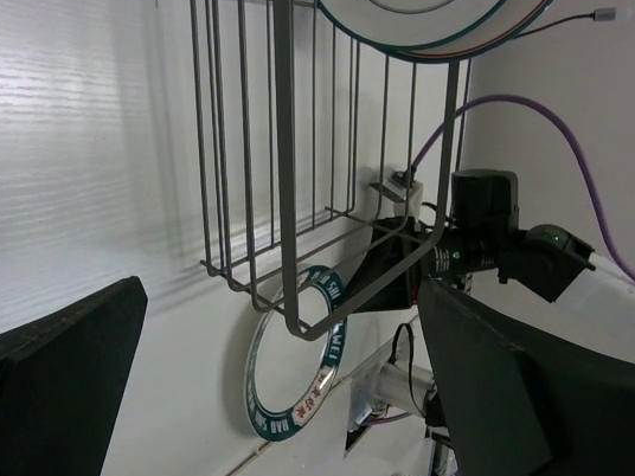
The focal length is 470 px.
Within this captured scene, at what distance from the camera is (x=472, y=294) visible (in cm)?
108.2

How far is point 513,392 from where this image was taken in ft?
0.28

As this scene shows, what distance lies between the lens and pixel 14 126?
0.22 metres

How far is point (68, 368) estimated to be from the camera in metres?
0.10

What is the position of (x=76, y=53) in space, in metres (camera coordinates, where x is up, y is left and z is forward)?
(0.098, 0.129, 0.239)

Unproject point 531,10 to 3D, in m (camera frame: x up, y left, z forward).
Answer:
(0.168, -0.157, 0.341)

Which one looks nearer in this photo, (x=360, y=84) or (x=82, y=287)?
(x=82, y=287)

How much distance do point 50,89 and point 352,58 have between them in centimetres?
30.4

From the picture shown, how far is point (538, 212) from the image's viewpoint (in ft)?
3.19

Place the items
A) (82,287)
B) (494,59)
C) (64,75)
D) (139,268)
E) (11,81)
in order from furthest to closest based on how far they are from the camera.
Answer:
(494,59) → (139,268) → (82,287) → (64,75) → (11,81)

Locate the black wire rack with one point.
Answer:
(281, 121)

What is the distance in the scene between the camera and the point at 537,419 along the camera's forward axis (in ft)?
0.25

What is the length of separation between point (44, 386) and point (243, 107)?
11.33 inches

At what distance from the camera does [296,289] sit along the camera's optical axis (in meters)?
0.26

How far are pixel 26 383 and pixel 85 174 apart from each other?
20.2 cm

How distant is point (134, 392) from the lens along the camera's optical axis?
32.1 centimetres

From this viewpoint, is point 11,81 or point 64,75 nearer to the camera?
point 11,81

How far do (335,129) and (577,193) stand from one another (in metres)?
0.67
